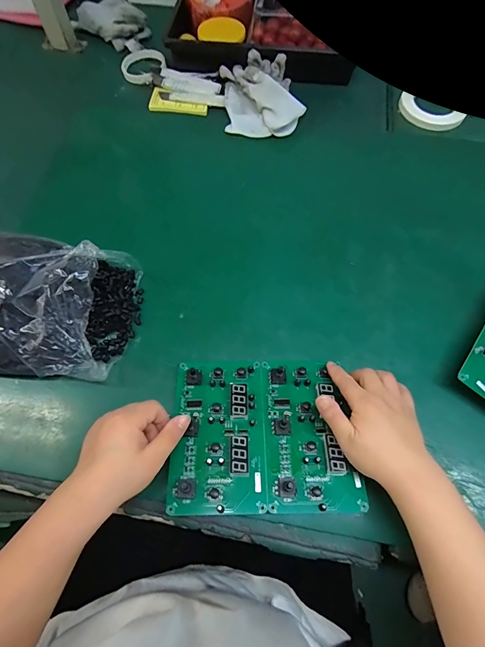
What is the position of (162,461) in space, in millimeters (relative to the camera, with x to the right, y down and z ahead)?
(-77, 131, 329)

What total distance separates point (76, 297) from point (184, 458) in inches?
8.59

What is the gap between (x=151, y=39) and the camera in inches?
29.52

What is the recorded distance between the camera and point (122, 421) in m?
0.320

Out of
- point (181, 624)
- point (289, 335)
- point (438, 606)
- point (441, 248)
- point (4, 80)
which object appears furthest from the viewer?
point (4, 80)

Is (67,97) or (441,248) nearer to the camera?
(441,248)

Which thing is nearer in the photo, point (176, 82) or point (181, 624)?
point (181, 624)

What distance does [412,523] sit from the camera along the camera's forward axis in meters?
0.300

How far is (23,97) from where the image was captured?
0.778 metres

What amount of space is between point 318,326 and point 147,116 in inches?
20.68

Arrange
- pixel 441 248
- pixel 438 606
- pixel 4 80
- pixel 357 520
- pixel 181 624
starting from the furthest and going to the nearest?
pixel 4 80 > pixel 441 248 > pixel 357 520 > pixel 438 606 > pixel 181 624

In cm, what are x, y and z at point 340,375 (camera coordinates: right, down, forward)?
(11.1, 5.9, 39.0)

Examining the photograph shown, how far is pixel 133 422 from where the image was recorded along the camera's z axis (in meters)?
0.320

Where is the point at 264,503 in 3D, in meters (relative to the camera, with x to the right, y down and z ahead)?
(0.022, 0.180, 0.344)

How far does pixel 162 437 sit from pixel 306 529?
18.3cm

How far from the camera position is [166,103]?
2.113 feet

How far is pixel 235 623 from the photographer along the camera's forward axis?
0.854 feet

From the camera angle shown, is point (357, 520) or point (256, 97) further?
point (256, 97)

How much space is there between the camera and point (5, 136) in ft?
2.570

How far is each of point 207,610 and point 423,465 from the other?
218 millimetres

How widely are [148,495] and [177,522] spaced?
42mm

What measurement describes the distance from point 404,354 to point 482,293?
15.6 centimetres

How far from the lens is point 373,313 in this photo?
0.458 metres
